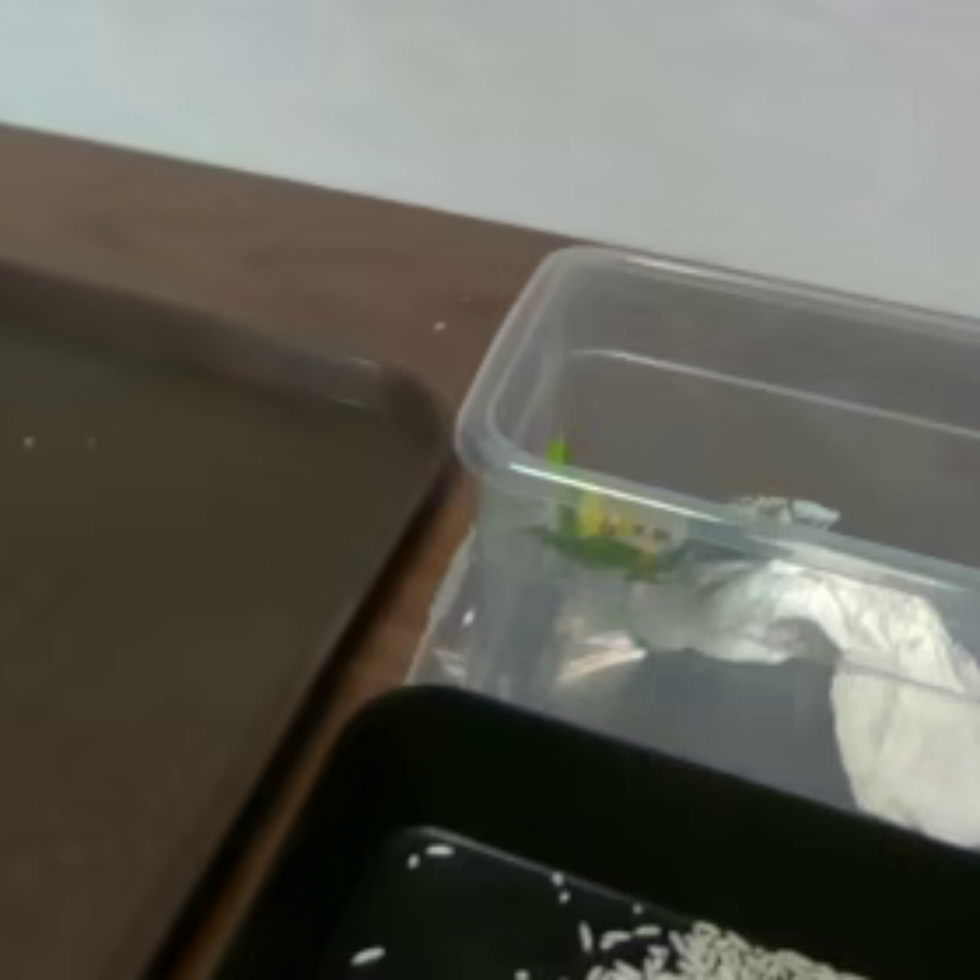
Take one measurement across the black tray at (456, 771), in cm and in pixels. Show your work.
Physical size ≈ 14.8 cm
Opposite edges: (285, 850), (964, 850)
Apparent size = 964 − 285 = 679 px
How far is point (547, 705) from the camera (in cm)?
30.6
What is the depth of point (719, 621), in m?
0.279
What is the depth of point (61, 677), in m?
0.318
